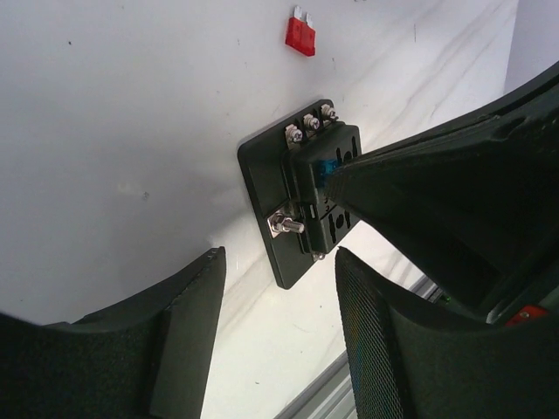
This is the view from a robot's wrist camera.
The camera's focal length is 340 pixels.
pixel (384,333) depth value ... 82 mm.
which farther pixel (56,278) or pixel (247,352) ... Pixel (247,352).
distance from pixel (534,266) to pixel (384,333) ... 58 mm.
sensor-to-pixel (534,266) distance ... 104 mm.
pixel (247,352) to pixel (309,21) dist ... 173 mm.
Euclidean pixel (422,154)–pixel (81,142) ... 111 mm.
